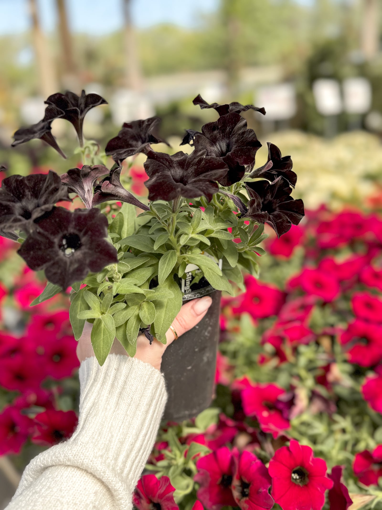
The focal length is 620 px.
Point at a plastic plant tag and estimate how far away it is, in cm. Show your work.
Position in the image: (196, 281)
Opposite edges: (183, 300), (212, 256)
Size in the image = √((212 - 183)² + (300 - 256)²) = 53 px
Physical size ≈ 4.8 cm
Depth = focal length · physical size / size in the image = 620 · 4.8 / 53 = 56.2 cm
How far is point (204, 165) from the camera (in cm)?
47.4
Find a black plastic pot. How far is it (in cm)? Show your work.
Position in the image: (192, 366)
Opposite edges: (177, 421), (213, 290)
Size in the image = √((213 - 177)² + (421 - 290)²) = 136 px
Physical size ≈ 13.1 cm
Depth = focal length · physical size / size in the image = 620 · 13.1 / 136 = 59.7 cm
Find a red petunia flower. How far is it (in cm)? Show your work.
Position in the image: (265, 407)
Opposite edges: (251, 384), (280, 434)
Size in the image = √((280 - 251)² + (434 - 384)²) = 58 px
Physical size ≈ 6.1 cm
Depth = focal length · physical size / size in the image = 620 · 6.1 / 58 = 65.2 cm
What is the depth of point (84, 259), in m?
0.436
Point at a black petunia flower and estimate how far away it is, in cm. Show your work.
Position in the image: (69, 244)
Opposite edges: (20, 255), (107, 235)
Size in the image = √((107 - 20)² + (255 - 235)²) = 89 px
Physical size ≈ 6.3 cm
Depth = focal length · physical size / size in the image = 620 · 6.3 / 89 = 43.9 cm
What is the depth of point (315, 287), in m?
0.818
